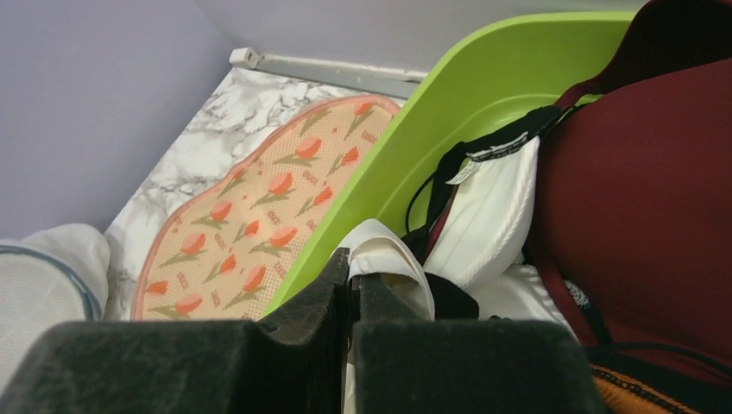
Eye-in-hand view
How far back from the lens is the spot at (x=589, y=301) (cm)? The spot at (x=589, y=301) appears at a camera distance of 20.0 centimeters.
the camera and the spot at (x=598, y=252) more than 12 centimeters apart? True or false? True
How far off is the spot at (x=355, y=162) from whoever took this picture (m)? The camera sees the spot at (x=355, y=162) at a depth of 0.339 meters.
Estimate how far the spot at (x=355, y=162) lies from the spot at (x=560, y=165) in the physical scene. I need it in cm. The distance separating the spot at (x=560, y=165) and the spot at (x=355, y=162) is roughly 19.6 centimeters.
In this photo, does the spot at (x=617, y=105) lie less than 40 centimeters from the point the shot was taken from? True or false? True
